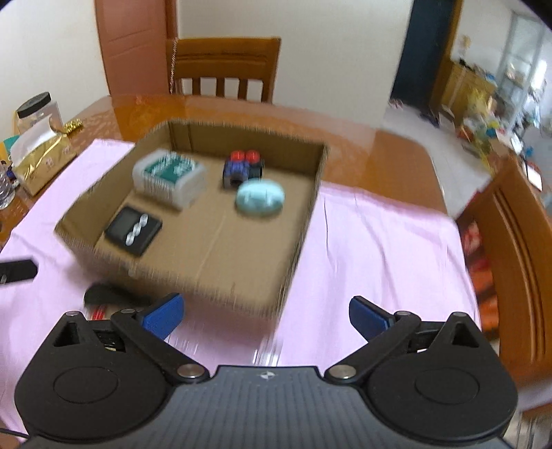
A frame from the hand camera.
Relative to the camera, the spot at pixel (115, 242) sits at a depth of 27.1 centimetres.
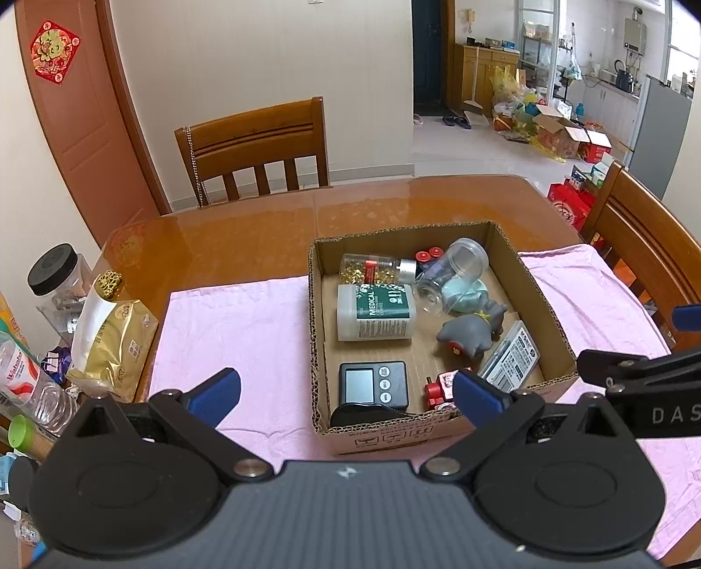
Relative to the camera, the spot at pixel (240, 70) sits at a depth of 150.4 centimetres.
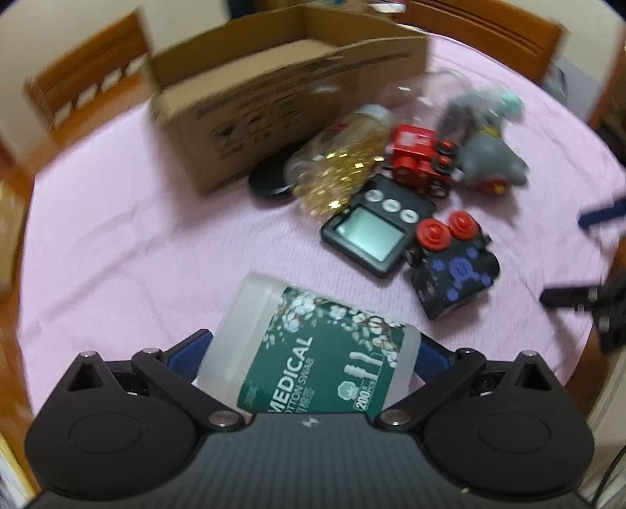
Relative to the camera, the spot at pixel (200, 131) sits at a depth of 16.6 centimetres.
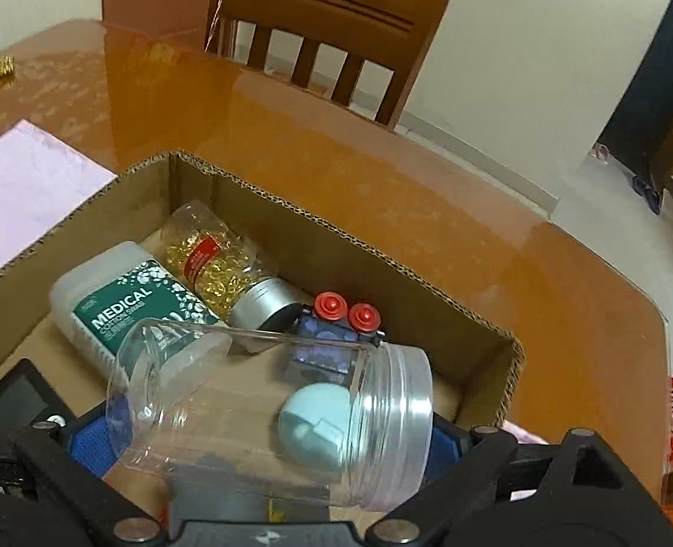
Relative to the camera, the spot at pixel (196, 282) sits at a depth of 23.7 centimetres.
